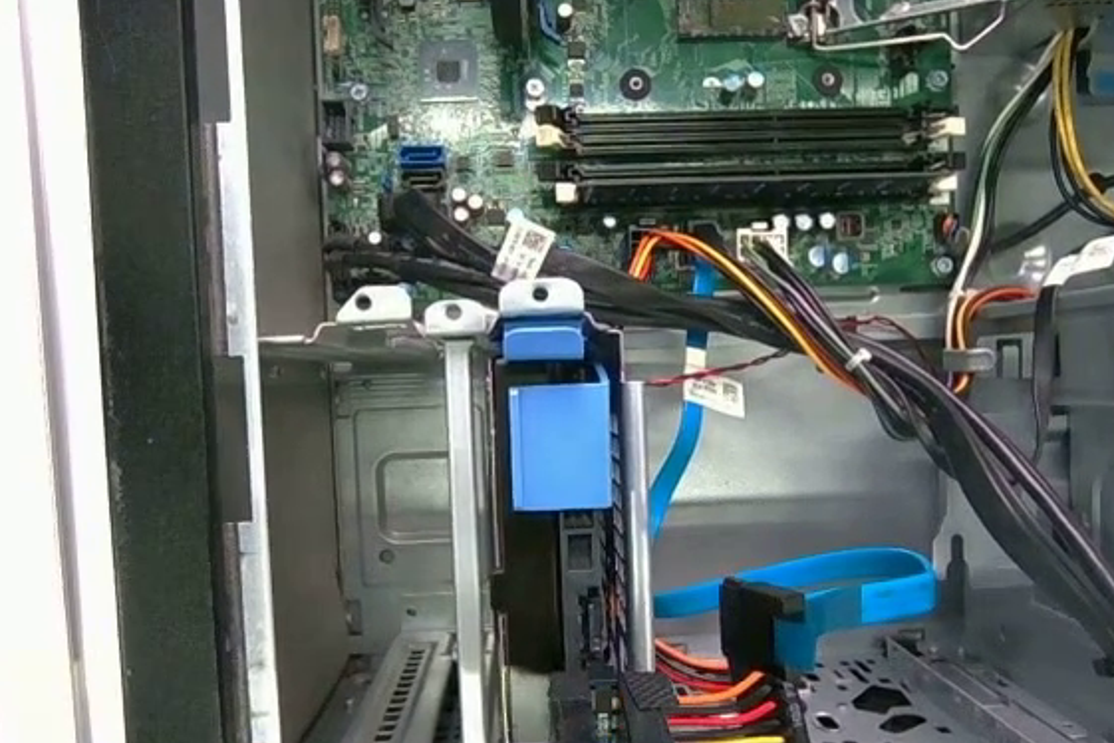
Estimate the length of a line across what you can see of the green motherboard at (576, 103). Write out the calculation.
Physical size ≈ 24.3 cm
Opposite edges: (322, 103), (952, 103)
Apparent size = 952 - 322 = 630 px
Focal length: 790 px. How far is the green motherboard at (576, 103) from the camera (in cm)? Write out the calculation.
Distance from the camera = focal length * physical size / apparent size = 790 * 24.3 / 630 = 30.5 cm
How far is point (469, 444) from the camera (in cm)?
16.6
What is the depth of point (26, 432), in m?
0.316
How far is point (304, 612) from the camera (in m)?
0.245
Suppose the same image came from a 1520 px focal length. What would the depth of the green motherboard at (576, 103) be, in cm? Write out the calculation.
Distance from the camera = focal length * physical size / apparent size = 1520 * 24.3 / 630 = 58.6 cm
